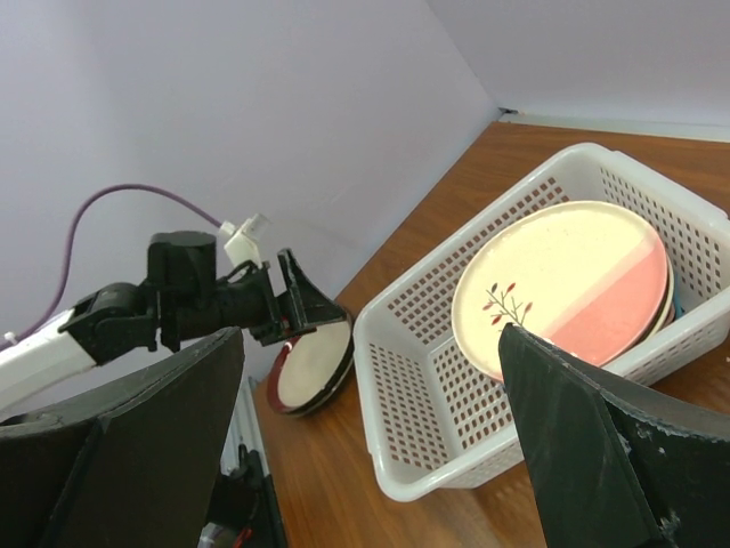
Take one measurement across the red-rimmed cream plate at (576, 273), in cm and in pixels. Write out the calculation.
Actual span: about 20.6 cm
Edge pixels: (453, 303), (666, 271)
Span in pixels = sqrt((666 - 453)^2 + (303 - 271)^2) = 215 px
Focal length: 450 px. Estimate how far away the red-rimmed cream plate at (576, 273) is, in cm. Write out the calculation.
Distance from the camera = focal length * actual span / span in pixels = 450 * 20.6 / 215 = 43.1 cm
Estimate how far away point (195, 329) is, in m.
0.472
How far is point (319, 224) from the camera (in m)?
0.846
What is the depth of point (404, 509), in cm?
48.9
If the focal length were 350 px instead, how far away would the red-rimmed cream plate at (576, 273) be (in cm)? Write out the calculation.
Distance from the camera = focal length * actual span / span in pixels = 350 * 20.6 / 215 = 33.5 cm
